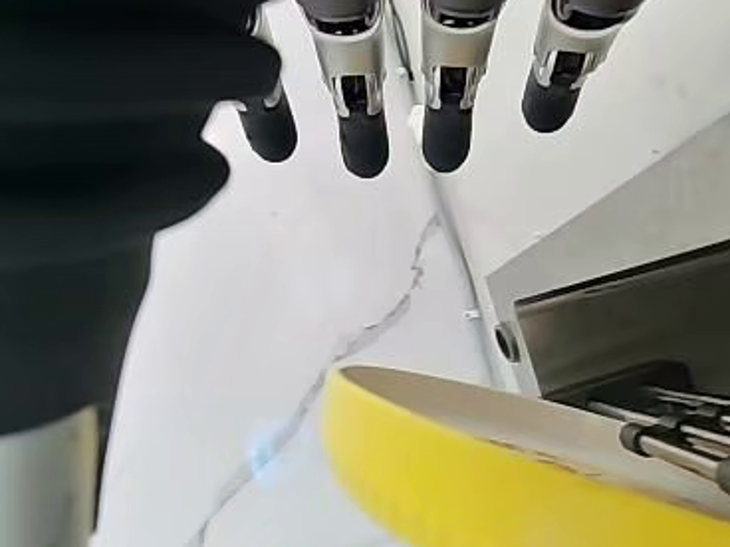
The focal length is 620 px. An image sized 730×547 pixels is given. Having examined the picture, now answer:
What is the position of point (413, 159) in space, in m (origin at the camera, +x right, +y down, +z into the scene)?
(0.044, -0.102, 0.556)

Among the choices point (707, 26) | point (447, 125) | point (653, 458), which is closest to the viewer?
point (707, 26)

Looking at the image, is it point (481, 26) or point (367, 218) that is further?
point (367, 218)

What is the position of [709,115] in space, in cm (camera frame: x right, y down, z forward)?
(8.0, -3.6, 14.2)

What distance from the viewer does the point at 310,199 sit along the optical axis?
0.56 m

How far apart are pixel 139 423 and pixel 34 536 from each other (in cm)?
52.1

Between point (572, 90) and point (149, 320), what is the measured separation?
1.589 ft

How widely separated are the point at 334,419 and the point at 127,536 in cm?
41.9

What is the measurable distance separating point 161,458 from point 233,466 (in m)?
0.06

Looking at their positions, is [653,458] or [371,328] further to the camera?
[371,328]

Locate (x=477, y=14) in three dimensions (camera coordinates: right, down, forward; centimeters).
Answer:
(2.2, -5.1, 12.3)

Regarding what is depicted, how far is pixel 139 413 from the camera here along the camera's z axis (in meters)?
0.55

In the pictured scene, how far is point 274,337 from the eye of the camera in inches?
21.76

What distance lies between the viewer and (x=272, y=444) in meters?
0.55

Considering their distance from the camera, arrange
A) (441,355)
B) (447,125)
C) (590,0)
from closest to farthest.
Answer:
(590,0) → (447,125) → (441,355)

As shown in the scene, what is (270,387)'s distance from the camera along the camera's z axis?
55.0 centimetres

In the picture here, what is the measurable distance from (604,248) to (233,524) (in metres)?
0.44

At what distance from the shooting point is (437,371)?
54.6 centimetres

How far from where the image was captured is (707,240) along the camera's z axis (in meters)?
0.15

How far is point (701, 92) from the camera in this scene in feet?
0.47

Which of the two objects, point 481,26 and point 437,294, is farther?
point 437,294

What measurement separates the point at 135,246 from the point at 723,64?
0.13 meters

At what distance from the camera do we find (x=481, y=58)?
141 millimetres
